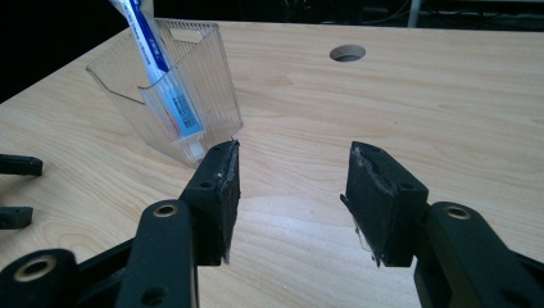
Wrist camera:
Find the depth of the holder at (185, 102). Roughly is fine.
About 241 mm
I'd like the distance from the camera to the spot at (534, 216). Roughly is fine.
About 197 mm
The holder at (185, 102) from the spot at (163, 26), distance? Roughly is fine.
About 109 mm
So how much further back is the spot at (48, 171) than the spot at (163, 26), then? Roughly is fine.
About 48 mm
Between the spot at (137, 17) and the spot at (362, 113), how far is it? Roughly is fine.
About 240 mm
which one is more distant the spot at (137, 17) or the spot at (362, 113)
The spot at (362, 113)
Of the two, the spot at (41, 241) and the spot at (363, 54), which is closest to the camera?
The spot at (41, 241)
